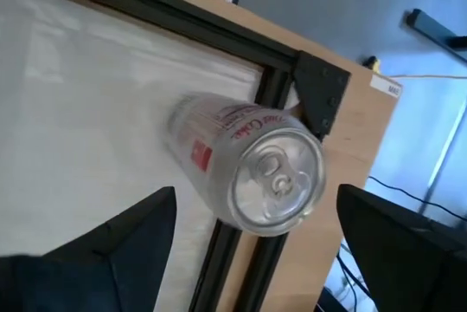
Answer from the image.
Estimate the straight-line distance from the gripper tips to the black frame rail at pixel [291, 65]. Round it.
~16 centimeters
